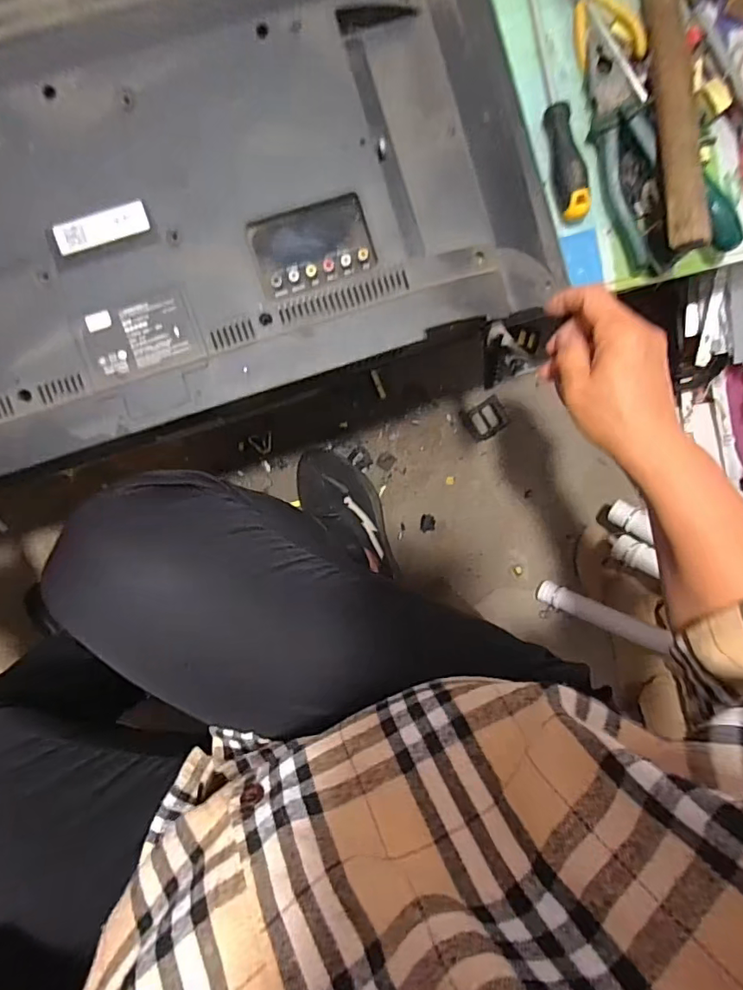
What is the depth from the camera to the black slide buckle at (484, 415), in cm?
78.0
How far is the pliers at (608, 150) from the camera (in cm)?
46.3
